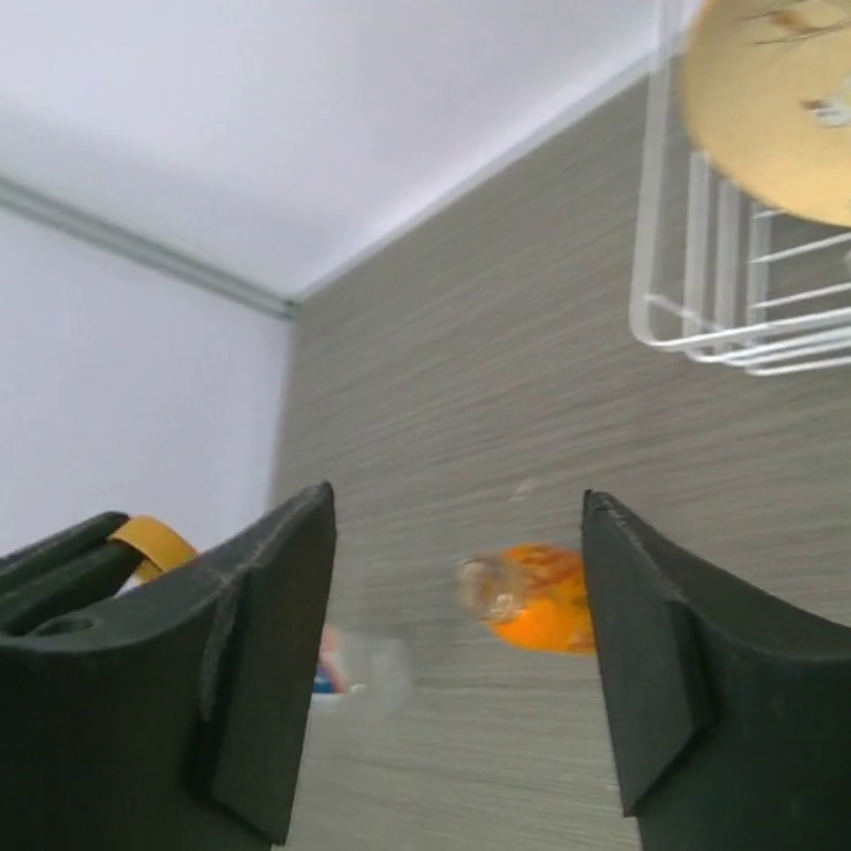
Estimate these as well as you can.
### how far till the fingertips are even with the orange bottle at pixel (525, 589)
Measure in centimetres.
9.4 centimetres

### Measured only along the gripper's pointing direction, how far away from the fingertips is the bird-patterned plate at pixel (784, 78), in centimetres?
23.8 centimetres

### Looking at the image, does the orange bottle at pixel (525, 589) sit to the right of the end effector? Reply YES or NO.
YES

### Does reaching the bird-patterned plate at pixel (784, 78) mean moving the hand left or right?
right

